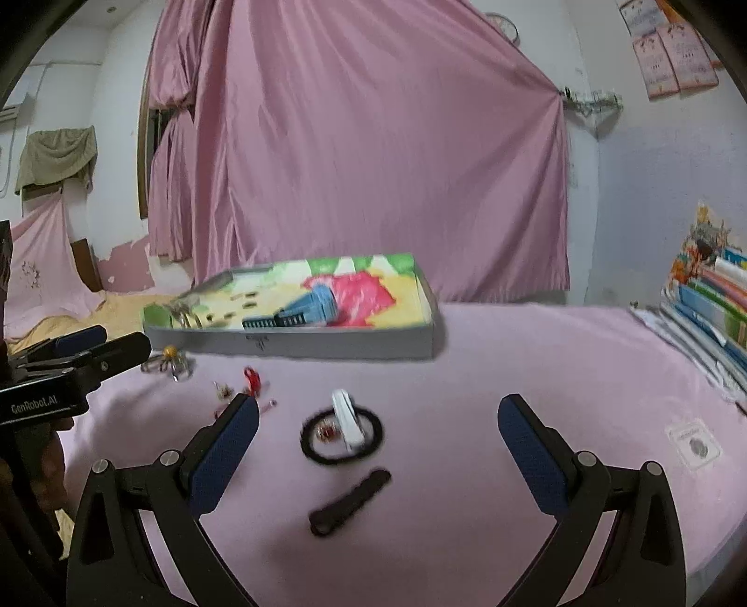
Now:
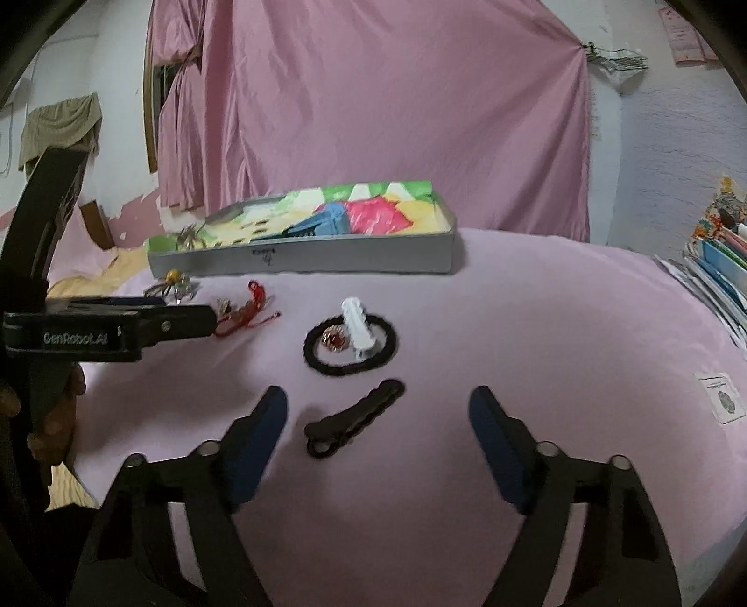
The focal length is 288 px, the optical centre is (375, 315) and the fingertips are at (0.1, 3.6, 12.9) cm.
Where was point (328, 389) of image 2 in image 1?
[325, 479]
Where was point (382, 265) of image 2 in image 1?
[367, 353]
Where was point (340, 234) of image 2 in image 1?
[327, 323]
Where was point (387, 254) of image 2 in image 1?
[372, 344]
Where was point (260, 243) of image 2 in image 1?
[254, 330]
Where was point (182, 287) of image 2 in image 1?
[179, 365]
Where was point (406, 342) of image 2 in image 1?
[391, 434]
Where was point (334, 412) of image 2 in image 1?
[331, 500]
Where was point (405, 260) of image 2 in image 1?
[388, 349]
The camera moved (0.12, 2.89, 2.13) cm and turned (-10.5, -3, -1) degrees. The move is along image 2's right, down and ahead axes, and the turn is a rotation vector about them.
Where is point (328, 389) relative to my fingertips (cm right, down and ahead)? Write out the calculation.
Match in image 1: (325, 479)
Lens distortion: too large to triangulate
Depth ≈ 14.1 cm
Right of the camera ≈ -2.4 cm
Down from the camera ≈ 3.8 cm
Offset = (right, down, depth) − fingertips = (-2.4, 3.8, 14.1) − (0.1, 3.6, 12.9) = (-2.5, 0.2, 1.2) cm
Between the fingers? maybe
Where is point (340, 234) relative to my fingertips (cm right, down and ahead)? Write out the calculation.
Match in image 1: (327, 323)
Lens distortion: too large to triangulate
Depth ≈ 28.4 cm
Right of the camera ≈ -3.6 cm
Down from the camera ≈ -8.3 cm
Offset = (right, down, depth) − fingertips = (-3.6, -8.3, 28.4) − (0.1, 3.6, 12.9) = (-3.7, -11.9, 15.5) cm
Between the fingers? no
